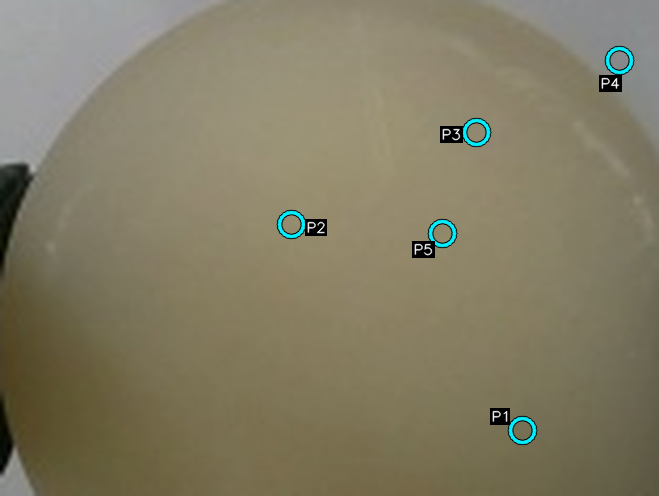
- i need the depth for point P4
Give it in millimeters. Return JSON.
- {"result_mm": 186}
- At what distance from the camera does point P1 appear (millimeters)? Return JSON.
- {"result_mm": 79}
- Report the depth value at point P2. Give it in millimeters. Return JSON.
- {"result_mm": 75}
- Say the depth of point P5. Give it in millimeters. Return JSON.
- {"result_mm": 75}
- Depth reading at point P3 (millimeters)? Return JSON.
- {"result_mm": 76}
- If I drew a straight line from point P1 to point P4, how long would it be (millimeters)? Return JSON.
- {"result_mm": 127}
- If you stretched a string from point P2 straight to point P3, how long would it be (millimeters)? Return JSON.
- {"result_mm": 17}
